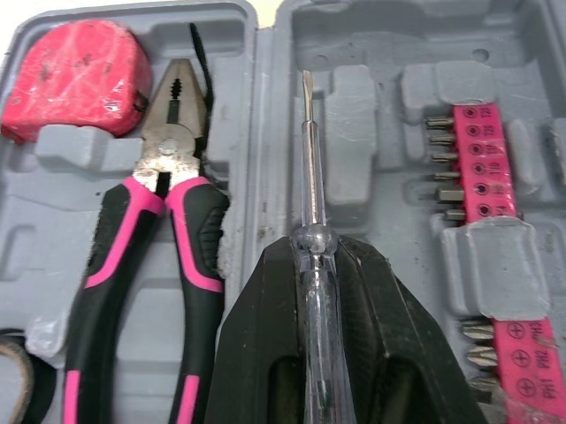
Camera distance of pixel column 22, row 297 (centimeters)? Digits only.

13.4

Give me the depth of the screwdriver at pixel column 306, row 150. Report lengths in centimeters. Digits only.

11.5

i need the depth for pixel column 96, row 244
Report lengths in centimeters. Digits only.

13.0

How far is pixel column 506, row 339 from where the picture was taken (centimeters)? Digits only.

10.8

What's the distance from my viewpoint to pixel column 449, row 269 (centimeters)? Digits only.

11.9

